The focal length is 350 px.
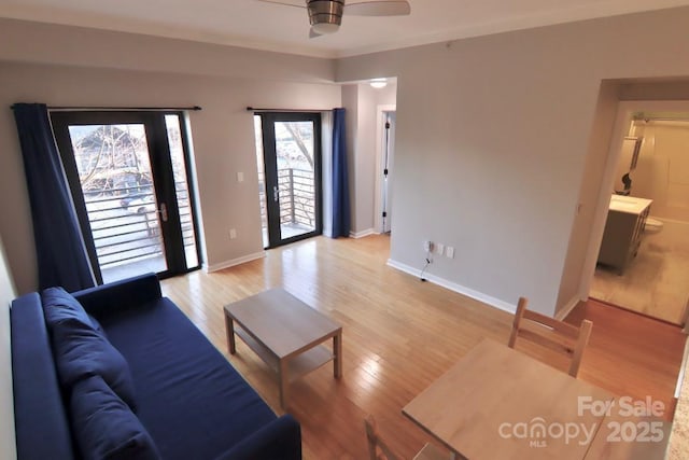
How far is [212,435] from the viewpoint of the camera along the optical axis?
1.76 metres

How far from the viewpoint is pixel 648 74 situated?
253cm

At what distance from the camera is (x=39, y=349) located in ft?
5.89

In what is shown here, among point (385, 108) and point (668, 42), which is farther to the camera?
point (385, 108)

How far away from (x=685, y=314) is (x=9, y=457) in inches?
195

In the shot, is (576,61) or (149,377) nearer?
(149,377)

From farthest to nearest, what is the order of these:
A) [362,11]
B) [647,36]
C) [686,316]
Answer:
1. [686,316]
2. [647,36]
3. [362,11]

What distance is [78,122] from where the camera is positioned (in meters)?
3.41

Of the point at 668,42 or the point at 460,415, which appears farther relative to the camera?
the point at 668,42

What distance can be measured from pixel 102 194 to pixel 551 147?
438 centimetres

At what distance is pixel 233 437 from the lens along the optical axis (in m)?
1.75

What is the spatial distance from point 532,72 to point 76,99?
4.12 m

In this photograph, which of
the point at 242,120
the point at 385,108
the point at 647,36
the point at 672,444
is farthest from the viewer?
the point at 385,108

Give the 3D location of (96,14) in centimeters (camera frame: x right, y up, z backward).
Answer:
(-203, 176, -288)

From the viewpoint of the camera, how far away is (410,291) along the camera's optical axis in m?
4.09

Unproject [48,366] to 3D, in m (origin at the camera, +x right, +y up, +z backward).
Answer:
(-1.41, -0.65, -1.69)

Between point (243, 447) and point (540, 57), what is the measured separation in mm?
3488

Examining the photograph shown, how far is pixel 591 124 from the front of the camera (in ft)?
9.26

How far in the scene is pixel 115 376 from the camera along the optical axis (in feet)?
6.01

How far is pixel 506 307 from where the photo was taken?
3.68 m

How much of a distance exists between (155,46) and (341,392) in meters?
3.47

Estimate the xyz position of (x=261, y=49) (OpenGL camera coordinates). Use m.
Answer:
(-0.94, 2.03, -3.97)

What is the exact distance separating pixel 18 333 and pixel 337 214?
4233mm
